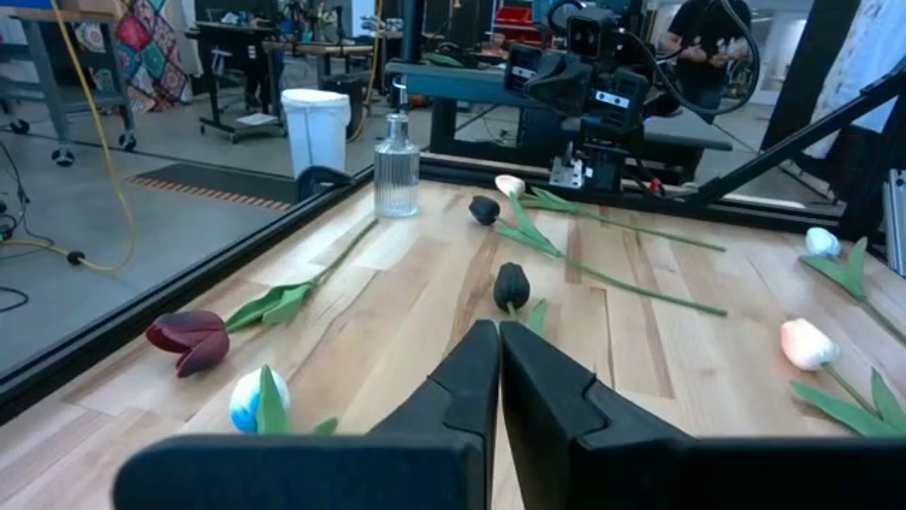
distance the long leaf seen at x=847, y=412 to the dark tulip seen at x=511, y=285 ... 26 centimetres.
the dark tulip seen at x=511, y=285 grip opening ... 3 centimetres.
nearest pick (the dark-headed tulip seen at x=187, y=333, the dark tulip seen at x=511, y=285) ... The dark-headed tulip.
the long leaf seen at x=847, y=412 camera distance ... 32 centimetres.
